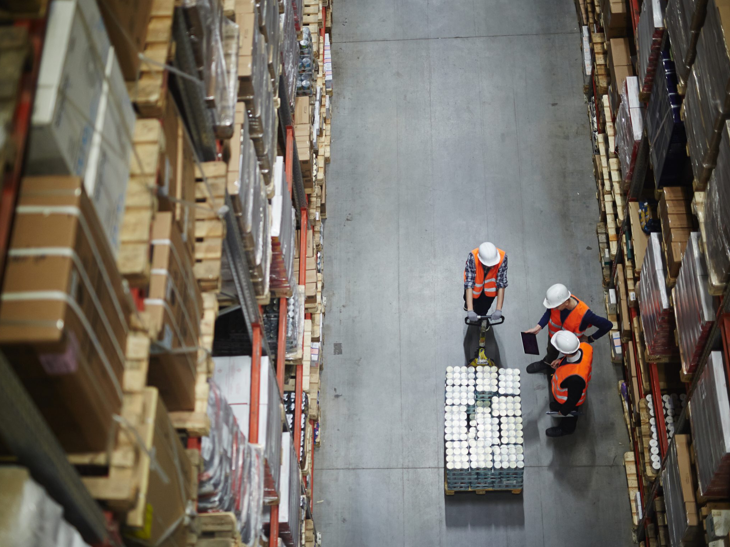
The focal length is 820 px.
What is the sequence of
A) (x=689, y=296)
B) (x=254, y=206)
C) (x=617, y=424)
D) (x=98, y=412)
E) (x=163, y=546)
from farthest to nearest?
(x=617, y=424)
(x=689, y=296)
(x=254, y=206)
(x=163, y=546)
(x=98, y=412)

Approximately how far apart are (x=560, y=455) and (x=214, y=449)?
5858 mm

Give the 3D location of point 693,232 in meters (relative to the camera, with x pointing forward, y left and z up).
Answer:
(7.23, -2.82, 0.36)

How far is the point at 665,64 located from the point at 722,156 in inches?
87.7

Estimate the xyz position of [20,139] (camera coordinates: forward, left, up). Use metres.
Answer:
(2.63, 1.12, 0.44)

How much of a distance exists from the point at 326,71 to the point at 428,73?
1.82m

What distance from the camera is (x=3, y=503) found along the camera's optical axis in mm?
2395

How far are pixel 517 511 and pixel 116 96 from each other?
23.7ft

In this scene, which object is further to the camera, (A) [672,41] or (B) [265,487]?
(A) [672,41]

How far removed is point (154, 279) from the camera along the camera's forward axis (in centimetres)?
379

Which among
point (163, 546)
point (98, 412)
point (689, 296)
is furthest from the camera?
point (689, 296)

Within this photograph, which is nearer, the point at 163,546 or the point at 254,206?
the point at 163,546

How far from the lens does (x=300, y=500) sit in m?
8.15

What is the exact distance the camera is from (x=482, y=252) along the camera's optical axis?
928cm

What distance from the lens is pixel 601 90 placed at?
36.9ft

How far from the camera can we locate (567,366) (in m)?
8.96

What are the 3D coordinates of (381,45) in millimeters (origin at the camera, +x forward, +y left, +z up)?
(12958, -256, 3596)

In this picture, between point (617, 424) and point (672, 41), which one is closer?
point (672, 41)

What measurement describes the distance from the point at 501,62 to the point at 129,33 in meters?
9.78

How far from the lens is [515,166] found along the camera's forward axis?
457 inches

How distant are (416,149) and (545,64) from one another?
2.57m

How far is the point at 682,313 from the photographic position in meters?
7.45

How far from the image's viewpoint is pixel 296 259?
9224 mm
